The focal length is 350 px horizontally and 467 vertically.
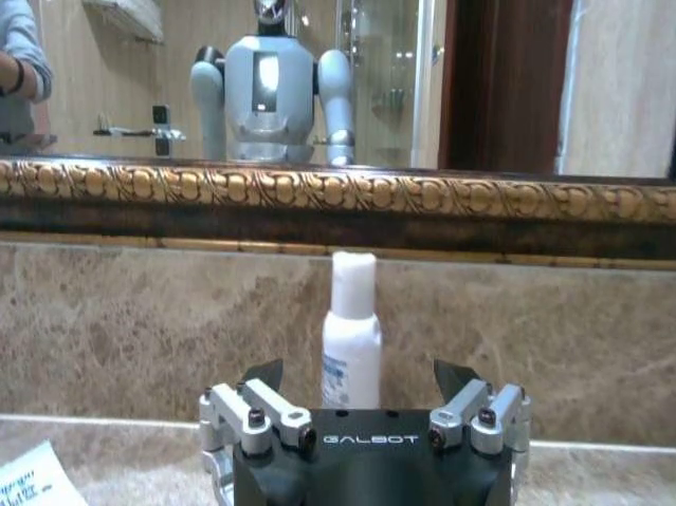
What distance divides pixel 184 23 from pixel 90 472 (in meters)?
2.61

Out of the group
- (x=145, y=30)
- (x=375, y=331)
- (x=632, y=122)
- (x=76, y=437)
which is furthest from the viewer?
(x=145, y=30)

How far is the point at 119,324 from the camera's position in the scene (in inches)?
12.10

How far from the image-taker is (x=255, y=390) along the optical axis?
15.1 centimetres

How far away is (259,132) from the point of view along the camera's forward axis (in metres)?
1.02

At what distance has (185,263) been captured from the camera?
299 mm

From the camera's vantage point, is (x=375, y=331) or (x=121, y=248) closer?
(x=375, y=331)

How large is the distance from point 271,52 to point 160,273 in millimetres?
850

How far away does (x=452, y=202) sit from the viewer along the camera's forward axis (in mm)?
270

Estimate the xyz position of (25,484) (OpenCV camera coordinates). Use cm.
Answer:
(-22.2, 12.4, 24.6)

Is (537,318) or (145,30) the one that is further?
(145,30)

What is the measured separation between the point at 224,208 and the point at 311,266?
8.0cm

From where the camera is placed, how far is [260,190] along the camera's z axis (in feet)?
0.91

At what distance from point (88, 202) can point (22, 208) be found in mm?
59

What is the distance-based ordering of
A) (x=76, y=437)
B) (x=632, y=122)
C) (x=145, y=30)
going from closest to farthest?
(x=76, y=437)
(x=632, y=122)
(x=145, y=30)

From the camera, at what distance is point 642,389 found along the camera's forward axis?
0.29 meters

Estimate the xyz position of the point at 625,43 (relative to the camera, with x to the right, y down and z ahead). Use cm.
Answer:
(38.4, -21.0, 46.0)

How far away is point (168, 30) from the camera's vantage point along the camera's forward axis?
236.8cm

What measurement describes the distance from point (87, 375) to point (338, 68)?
89.2cm

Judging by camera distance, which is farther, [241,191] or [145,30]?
[145,30]

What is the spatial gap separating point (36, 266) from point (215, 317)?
6.32 inches

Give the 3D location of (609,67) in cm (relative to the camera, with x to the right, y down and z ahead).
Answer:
(38.6, -19.8, 48.8)

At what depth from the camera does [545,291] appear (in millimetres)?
285
